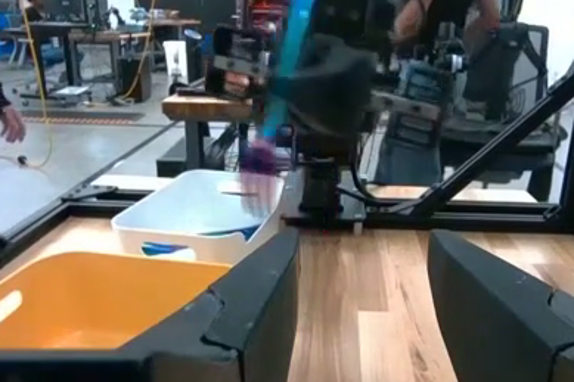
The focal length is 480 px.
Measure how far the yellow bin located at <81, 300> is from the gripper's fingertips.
About 16.0 inches
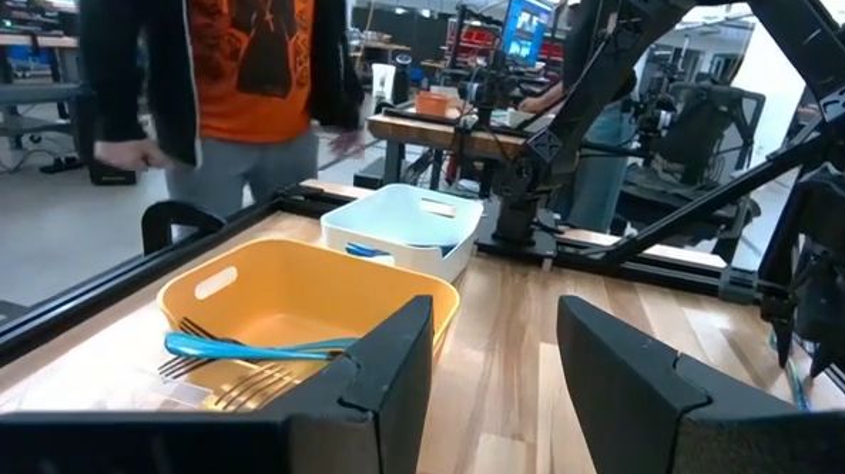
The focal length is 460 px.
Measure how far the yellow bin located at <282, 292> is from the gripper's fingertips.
About 15.2 inches
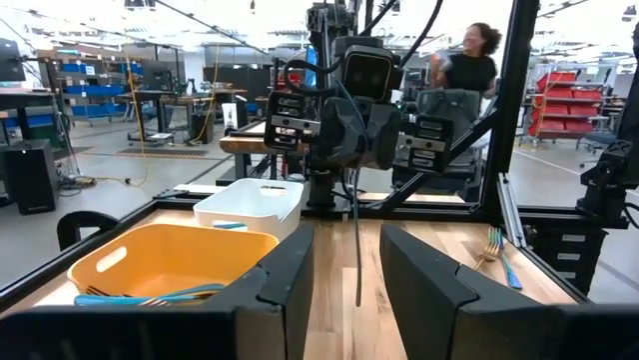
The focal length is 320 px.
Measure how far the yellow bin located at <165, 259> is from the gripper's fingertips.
About 16.7 inches
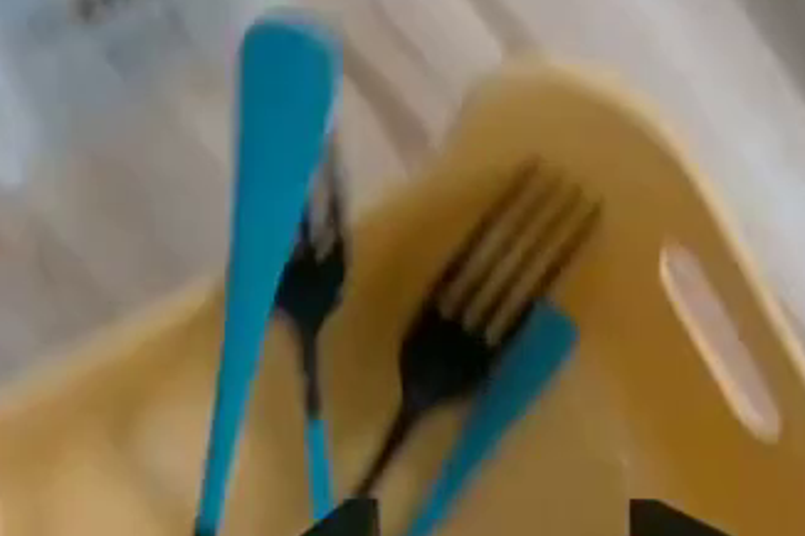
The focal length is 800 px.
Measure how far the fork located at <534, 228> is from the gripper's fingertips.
About 3.8 inches
